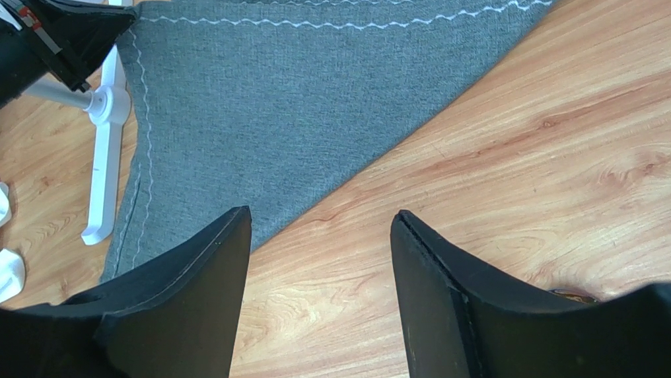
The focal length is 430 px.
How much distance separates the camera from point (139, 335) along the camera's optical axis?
0.06 meters

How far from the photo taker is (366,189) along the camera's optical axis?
392mm

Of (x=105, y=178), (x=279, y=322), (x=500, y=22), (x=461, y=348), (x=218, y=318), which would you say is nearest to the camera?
(x=461, y=348)

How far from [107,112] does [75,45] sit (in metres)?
0.18

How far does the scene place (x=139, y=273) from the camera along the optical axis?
0.09 meters

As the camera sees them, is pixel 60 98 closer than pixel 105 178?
Yes

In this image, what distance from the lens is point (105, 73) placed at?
0.57m

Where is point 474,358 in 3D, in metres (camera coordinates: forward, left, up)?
(0.068, -0.022, -0.026)

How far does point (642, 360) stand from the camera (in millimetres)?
38

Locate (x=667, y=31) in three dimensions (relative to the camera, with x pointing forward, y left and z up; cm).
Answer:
(30.0, -23.4, 11.1)

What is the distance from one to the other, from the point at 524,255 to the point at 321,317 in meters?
0.18

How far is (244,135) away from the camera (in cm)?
46.7

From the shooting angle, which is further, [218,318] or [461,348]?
[218,318]

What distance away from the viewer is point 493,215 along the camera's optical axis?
1.115 ft

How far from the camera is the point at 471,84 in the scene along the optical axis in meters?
0.36

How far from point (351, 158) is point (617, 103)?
21.4 centimetres

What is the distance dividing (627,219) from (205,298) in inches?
12.10

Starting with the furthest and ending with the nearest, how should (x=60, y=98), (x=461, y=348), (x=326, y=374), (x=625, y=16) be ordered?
(x=60, y=98) → (x=326, y=374) → (x=625, y=16) → (x=461, y=348)

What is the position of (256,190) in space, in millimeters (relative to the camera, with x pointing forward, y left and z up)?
(448, 83, -1)

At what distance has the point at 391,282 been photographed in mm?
371

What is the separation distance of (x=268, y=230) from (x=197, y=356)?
0.34 meters
